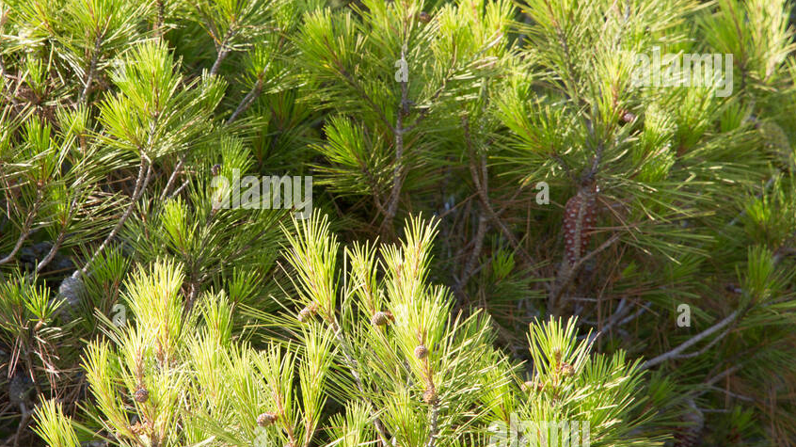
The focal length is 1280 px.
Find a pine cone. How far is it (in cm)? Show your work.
Pixel: (579, 223)
Edges: (568, 265), (587, 185)
Size in pixels = √((587 − 568)² + (265 − 185)²) = 82 px
Real size ≈ 8.5 cm
Distance from the camera = focal length × real size / size in pixels = 1280 × 8.5 / 82 = 132.7 cm
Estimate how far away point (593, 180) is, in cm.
128.1
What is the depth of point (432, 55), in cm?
126.2
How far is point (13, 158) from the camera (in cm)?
121.4
